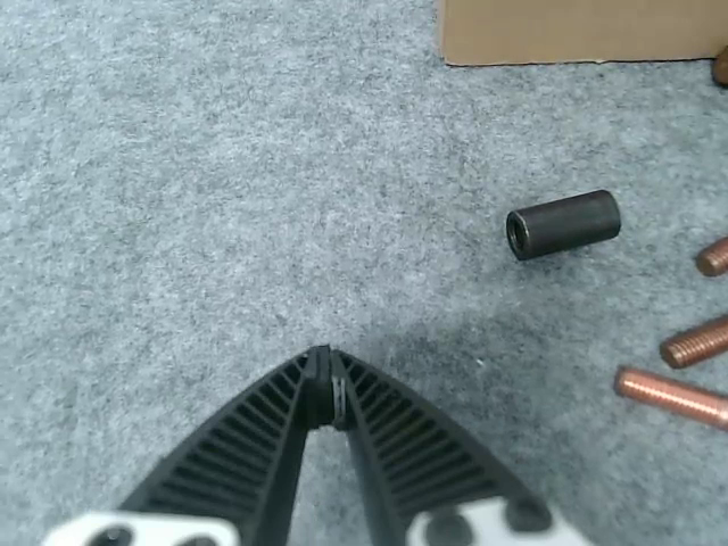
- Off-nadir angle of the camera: 26°
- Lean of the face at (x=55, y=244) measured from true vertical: 90°
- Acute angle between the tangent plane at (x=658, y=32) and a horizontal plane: 89°
